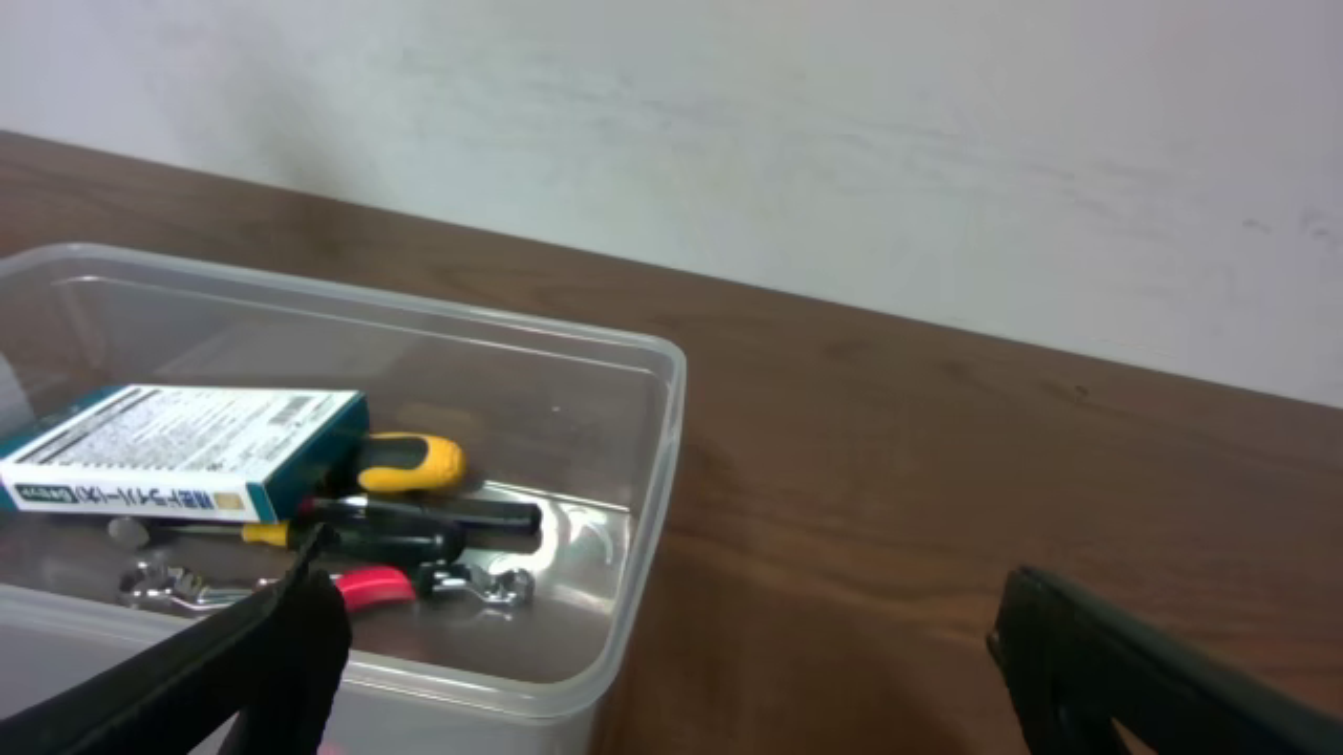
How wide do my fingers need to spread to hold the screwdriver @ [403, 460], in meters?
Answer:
0.028 m
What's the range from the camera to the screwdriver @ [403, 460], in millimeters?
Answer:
325 mm
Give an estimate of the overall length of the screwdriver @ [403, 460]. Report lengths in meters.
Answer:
0.051 m
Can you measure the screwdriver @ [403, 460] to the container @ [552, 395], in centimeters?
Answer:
7.7 cm
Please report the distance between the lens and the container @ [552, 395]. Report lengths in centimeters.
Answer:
32.9 cm
